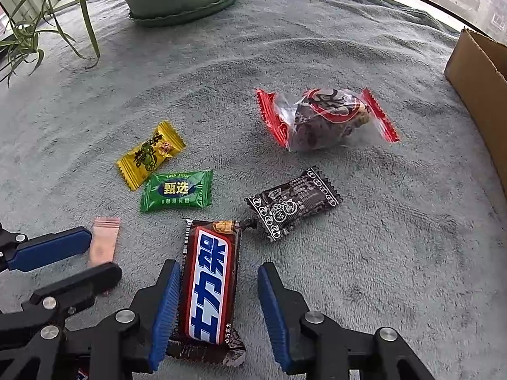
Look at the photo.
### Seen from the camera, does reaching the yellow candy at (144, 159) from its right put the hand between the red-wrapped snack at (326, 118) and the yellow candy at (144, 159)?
yes

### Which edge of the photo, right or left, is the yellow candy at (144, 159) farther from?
right

